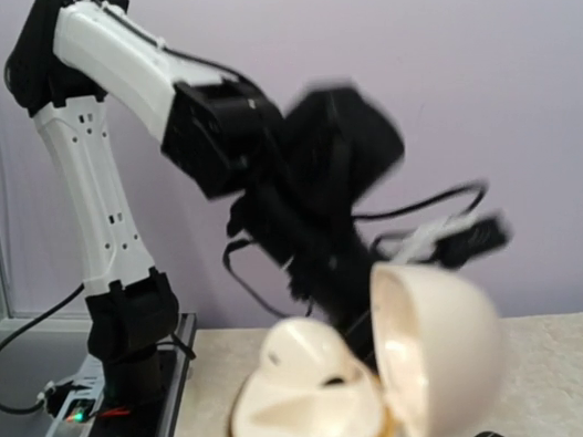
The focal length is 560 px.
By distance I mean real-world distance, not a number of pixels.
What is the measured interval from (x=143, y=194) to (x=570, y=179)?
62.7 centimetres

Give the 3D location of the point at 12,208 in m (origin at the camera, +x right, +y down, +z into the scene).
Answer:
(-0.402, -0.014, 0.768)

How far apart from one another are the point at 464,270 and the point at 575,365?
22.4cm

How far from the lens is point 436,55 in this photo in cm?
73.1

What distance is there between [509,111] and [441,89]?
107 mm

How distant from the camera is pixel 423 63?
73.4 cm

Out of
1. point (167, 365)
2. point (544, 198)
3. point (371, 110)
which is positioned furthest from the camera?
point (544, 198)

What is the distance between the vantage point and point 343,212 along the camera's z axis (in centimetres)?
35.7

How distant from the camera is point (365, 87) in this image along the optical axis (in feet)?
2.430

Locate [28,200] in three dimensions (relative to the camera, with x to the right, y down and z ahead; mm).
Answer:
(-377, -25, 766)

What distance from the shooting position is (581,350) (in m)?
0.697

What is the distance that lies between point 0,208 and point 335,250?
1.962 ft

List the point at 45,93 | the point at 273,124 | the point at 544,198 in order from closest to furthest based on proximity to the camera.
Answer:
the point at 273,124 < the point at 45,93 < the point at 544,198

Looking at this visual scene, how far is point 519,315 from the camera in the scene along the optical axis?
85.7cm

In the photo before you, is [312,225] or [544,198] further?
[544,198]

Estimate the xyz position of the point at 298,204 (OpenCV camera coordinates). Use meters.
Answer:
(0.004, -0.009, 0.364)

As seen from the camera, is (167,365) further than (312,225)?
Yes

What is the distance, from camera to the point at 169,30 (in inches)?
27.84

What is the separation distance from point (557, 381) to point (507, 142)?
339mm

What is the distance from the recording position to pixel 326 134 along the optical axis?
335 mm

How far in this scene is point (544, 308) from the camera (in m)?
0.857

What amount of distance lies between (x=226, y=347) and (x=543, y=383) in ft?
1.321

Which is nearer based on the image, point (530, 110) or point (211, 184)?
point (211, 184)
